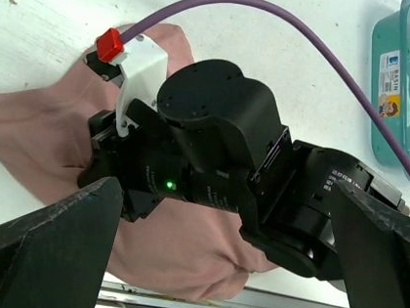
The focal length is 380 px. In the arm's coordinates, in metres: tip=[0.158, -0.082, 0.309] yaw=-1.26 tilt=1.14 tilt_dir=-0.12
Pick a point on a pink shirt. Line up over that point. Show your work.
Pink shirt: at (35, 127)
Spot straight below the gripper: (31, 181)
Error right in the image ≈ 0.002 m
Error up in the image ≈ 0.054 m
Image right, in the arm's axes = (cos(yaw), sin(yaw)) = (cos(-1.26), sin(-1.26)) = (0.306, -0.952)
Image up, in the arm's axes = (-sin(yaw), cos(yaw)) = (0.952, 0.306)
Move = error right × image right + error up × image up = 0.002 × (0.306, -0.952) + 0.054 × (0.952, 0.306) = (0.052, 0.015) m
New position = tip + move = (0.158, -0.082) + (0.052, 0.015) = (0.210, -0.067) m
Length of the move = √(0.052² + 0.015²) = 0.054 m
Lined up before the move (within 0.02 m)? 0.054 ≥ 0.02, so no
